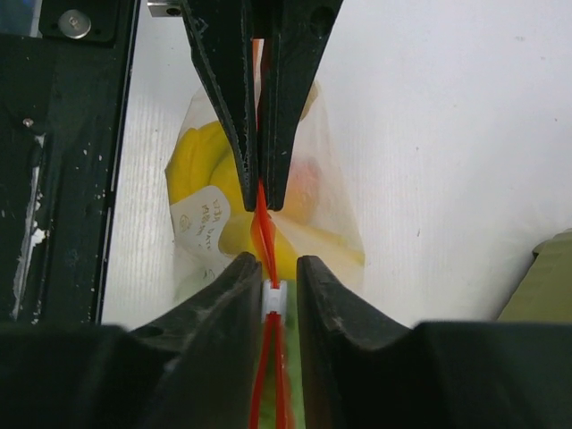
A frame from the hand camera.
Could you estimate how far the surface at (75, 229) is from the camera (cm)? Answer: That's 35.3 cm.
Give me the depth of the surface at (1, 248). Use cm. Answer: That's 34.0 cm.
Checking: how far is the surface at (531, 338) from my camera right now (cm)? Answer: Around 3.3 cm.
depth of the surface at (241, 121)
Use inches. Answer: 5.4 in from the camera.
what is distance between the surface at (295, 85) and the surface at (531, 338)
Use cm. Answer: They're about 11.5 cm apart.
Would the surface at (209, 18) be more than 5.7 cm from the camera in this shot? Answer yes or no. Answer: yes
